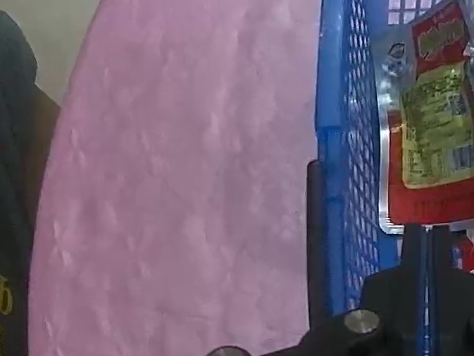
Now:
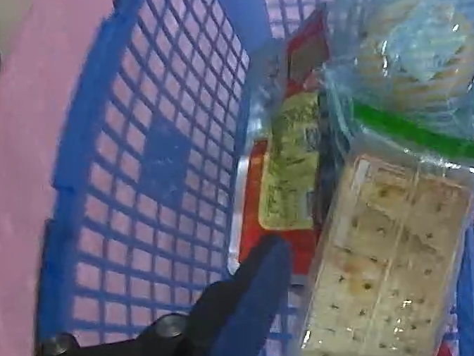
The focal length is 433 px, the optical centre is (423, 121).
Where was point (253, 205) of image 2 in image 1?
[397, 168]
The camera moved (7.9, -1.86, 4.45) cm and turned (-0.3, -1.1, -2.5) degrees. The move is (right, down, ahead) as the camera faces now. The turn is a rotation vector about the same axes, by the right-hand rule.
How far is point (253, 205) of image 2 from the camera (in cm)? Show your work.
In image 1: (397, 168)
Lens distortion: too large to triangulate
Depth by eye ≈ 21.7 cm
